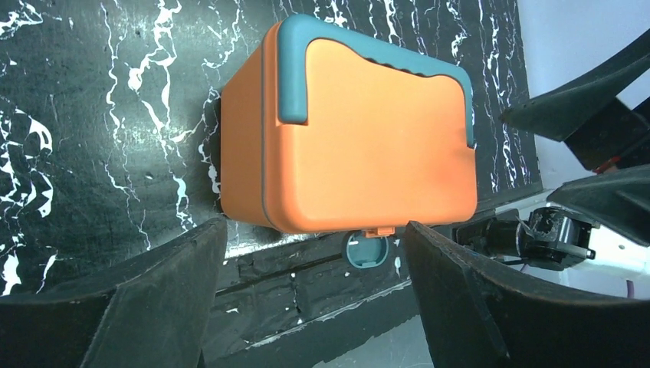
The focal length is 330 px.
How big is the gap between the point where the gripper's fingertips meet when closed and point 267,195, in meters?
0.084

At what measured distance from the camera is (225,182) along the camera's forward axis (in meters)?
0.312

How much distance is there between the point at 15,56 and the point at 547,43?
871 millimetres

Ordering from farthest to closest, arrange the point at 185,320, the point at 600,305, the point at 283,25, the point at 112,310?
the point at 283,25 → the point at 185,320 → the point at 112,310 → the point at 600,305

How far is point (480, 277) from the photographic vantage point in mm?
82

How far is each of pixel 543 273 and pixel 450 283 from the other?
736 mm

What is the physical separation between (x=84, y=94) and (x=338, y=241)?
1.009 ft

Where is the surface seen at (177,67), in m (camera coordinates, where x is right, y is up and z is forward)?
(-0.140, 0.118, 0.326)

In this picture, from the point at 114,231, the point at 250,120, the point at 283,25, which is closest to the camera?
the point at 283,25

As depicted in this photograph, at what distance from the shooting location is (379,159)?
252 millimetres

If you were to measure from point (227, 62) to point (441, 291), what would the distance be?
32.9 centimetres

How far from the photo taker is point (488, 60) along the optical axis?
628 mm

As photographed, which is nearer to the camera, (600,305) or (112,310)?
(600,305)

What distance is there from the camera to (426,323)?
120 millimetres

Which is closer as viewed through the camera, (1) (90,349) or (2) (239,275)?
(1) (90,349)

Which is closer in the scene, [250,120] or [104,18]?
[250,120]

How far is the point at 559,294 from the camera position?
0.066m

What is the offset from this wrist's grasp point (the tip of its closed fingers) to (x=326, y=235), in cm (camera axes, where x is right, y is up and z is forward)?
(1.1, -4.3, 26.6)

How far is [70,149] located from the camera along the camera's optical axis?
27.7 cm

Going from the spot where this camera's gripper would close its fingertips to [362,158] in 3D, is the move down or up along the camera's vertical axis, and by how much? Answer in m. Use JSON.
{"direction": "up", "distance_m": 0.039}

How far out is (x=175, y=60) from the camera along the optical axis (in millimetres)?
326

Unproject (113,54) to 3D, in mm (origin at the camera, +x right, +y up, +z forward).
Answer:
(-186, 120, 297)

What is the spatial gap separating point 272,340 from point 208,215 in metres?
0.155

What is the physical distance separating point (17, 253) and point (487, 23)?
2.523 feet

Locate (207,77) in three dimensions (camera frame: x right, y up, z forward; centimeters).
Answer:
(-11.6, 11.3, 34.2)

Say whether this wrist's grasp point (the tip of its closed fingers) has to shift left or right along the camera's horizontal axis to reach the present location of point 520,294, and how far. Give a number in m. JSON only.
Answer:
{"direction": "right", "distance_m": 0.044}

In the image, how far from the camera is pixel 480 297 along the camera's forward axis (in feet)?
0.263
